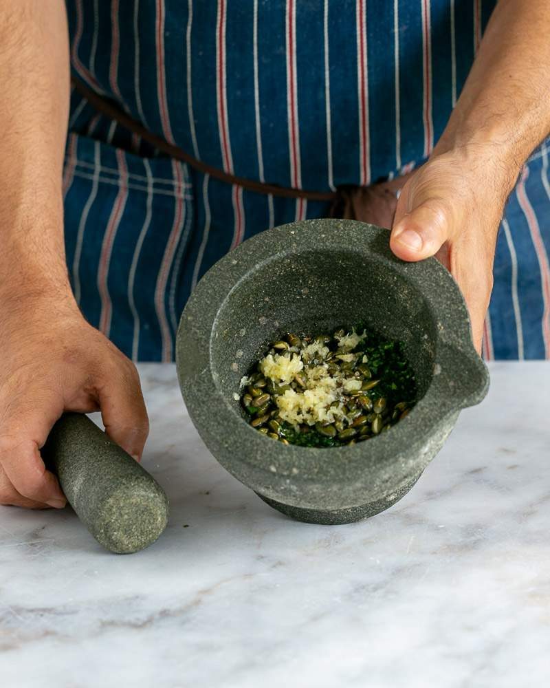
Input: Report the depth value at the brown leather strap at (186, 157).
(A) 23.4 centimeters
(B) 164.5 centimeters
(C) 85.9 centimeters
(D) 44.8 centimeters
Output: (C)
